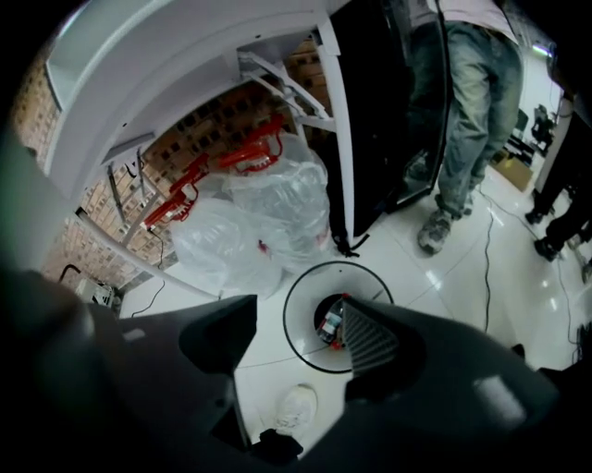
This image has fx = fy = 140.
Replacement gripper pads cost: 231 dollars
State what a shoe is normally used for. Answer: Protecting the foot when walking
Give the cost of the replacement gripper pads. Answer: 231 dollars
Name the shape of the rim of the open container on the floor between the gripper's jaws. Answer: Round
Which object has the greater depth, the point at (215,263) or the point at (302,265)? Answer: Farther: the point at (302,265)
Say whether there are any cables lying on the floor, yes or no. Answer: Yes, there are.
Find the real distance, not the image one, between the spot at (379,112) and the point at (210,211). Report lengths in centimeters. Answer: Roughly 59.1 cm.
